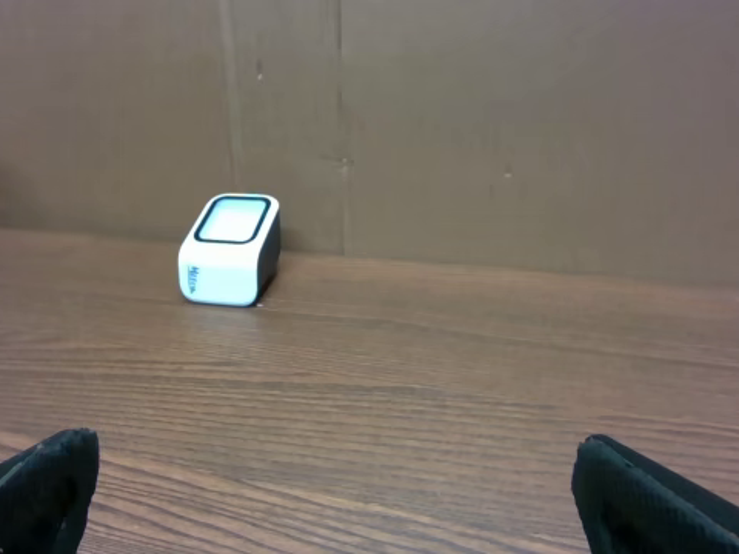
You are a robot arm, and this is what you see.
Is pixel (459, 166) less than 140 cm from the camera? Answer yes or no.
yes
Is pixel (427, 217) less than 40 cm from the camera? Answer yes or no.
no
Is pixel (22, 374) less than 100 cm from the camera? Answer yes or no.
yes
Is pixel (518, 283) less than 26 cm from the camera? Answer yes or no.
no
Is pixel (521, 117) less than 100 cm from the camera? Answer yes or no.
yes
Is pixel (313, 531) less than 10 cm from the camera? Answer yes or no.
no
